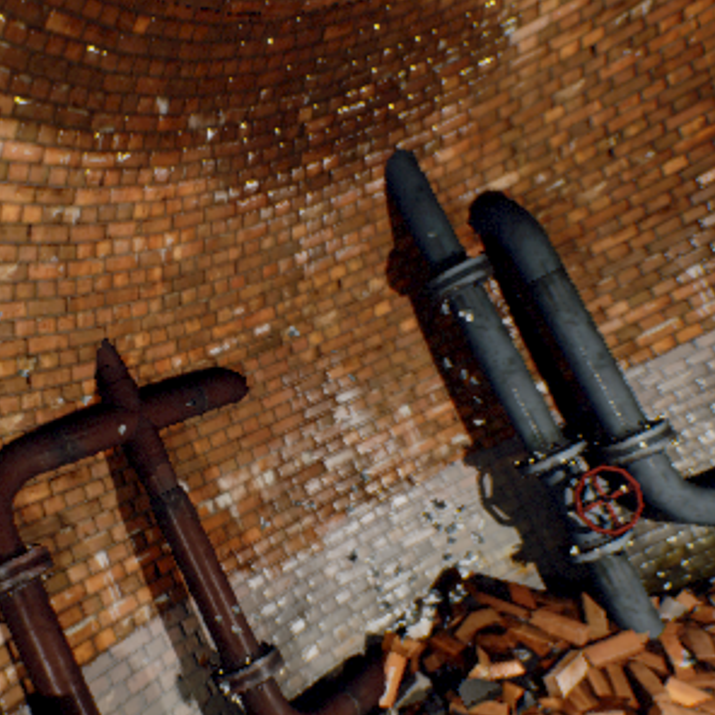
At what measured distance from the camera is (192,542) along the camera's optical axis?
402cm

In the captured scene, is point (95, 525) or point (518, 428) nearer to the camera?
point (95, 525)

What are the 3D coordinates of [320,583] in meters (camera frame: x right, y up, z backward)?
(-0.28, -1.50, -5.05)

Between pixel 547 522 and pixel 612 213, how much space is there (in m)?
2.25

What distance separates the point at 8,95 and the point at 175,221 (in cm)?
142

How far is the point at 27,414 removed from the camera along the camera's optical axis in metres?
3.68

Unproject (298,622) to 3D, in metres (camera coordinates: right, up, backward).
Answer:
(-0.40, -1.69, -4.84)

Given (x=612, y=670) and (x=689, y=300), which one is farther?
(x=689, y=300)

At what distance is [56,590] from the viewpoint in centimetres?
360

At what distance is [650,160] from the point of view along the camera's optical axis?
5.92 metres

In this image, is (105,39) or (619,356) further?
(619,356)

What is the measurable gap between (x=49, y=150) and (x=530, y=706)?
3932 mm

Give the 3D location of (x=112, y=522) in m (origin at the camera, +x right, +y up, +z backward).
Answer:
(-1.38, -0.93, -4.09)

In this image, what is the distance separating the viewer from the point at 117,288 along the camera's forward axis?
4155 mm

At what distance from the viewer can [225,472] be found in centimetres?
484

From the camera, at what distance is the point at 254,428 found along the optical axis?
16.6 ft

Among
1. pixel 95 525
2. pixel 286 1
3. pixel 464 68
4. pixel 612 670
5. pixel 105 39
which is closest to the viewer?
pixel 105 39

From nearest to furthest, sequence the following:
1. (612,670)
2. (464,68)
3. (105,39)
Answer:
(105,39), (612,670), (464,68)

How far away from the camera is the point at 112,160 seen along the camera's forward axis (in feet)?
12.3

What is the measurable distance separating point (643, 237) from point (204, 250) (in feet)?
10.6

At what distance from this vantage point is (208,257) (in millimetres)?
4668

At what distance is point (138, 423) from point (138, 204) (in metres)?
1.19

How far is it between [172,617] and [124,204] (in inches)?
90.7
